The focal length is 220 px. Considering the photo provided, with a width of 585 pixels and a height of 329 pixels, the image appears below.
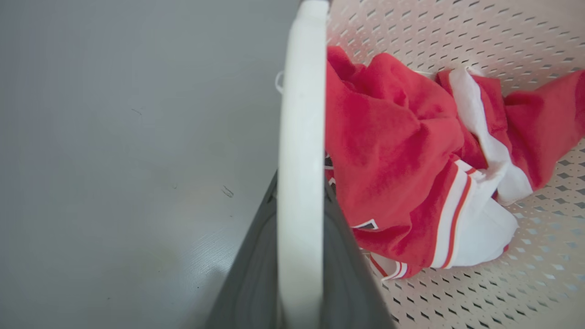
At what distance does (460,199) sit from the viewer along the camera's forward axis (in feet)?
0.44

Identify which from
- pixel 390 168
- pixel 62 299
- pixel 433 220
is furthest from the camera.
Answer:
pixel 62 299

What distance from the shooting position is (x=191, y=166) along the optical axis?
0.24 meters

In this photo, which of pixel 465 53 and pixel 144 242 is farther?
pixel 144 242

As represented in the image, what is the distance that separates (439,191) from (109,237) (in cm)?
30.0

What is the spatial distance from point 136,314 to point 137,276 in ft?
0.13

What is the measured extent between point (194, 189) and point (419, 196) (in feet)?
0.69

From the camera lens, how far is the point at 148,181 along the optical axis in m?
0.23

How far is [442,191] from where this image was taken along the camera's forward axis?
0.438 ft

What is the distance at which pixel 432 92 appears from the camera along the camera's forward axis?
0.418 ft

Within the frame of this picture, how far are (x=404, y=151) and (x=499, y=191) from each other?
0.12 m

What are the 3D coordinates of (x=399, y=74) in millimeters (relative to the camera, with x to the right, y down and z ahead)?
(59, -46, 121)

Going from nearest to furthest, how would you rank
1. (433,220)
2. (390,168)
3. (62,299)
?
(390,168), (433,220), (62,299)

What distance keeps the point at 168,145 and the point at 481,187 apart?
271mm

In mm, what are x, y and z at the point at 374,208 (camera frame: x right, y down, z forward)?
(37, 23, 97)

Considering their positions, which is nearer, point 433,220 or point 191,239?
point 433,220

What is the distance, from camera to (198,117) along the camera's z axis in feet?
0.80

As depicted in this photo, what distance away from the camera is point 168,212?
0.767 feet

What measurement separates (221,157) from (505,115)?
25.9 cm

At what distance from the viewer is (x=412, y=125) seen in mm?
102

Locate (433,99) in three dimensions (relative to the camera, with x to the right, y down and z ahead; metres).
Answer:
(0.082, -0.033, 0.126)

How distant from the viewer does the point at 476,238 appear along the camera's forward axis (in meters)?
0.15
